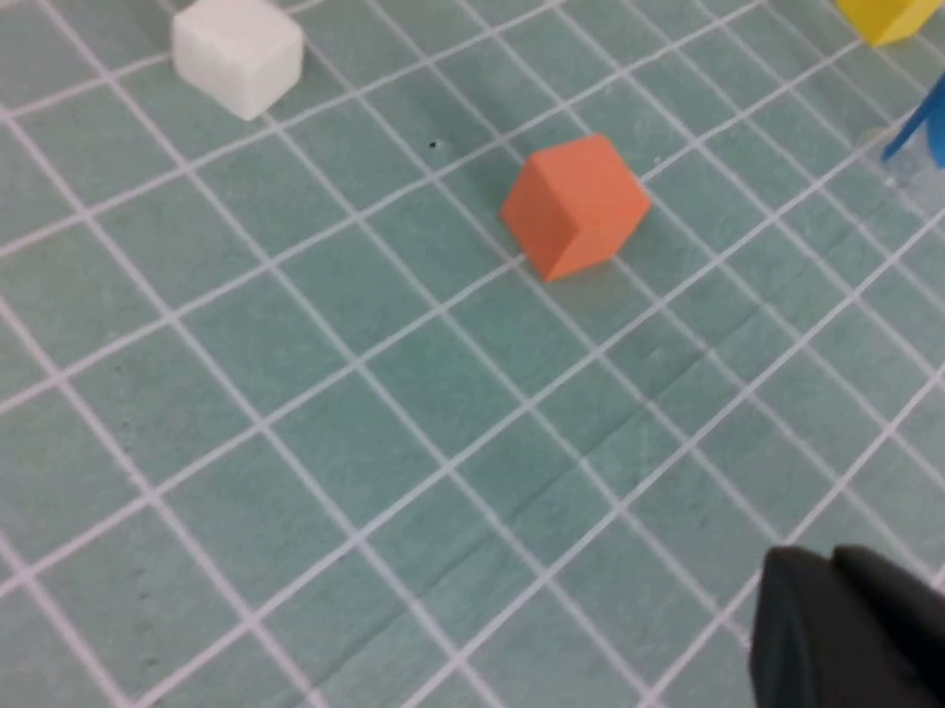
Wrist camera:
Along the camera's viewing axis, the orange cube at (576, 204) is 32.4 centimeters out.
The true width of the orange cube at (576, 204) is 5.0 centimeters.
